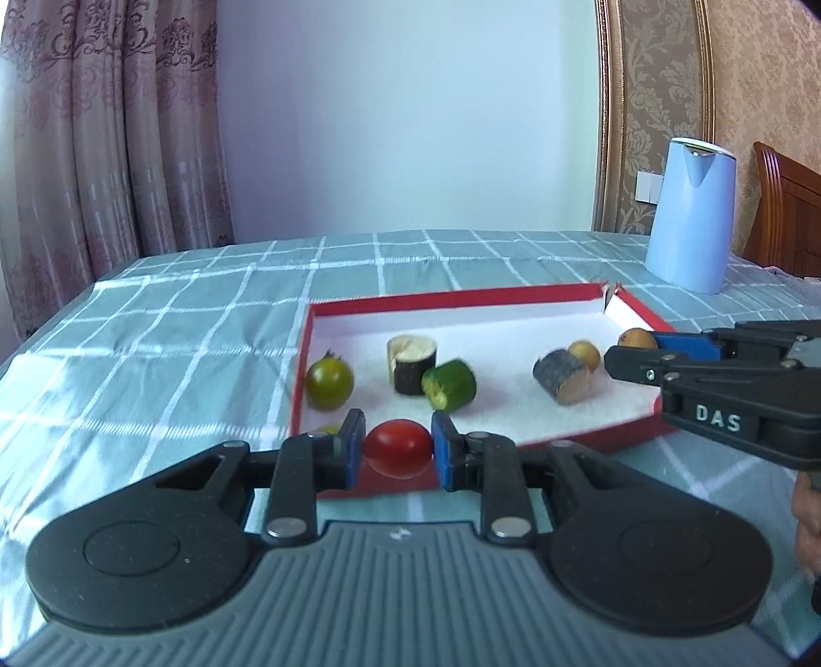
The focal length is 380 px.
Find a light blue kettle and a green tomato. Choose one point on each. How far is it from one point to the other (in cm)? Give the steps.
Light blue kettle: pixel (690, 216), depth ≈ 43.8 cm
Green tomato: pixel (329, 383), depth ≈ 25.2 cm
Difference across the image ≈ 52.6 cm
Depth difference = 43.8 − 25.2 = 18.6 cm
Straight-line distance = √(difference across the image² + depth difference²) = √(52.6² + 18.6²) = 55.8 cm
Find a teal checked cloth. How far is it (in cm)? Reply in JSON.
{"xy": [179, 318], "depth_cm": 39.0}
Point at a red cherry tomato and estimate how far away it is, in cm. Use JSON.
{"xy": [398, 447], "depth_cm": 13.2}
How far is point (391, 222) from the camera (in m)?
1.206
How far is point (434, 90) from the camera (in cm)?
98.6
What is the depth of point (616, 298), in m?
0.371
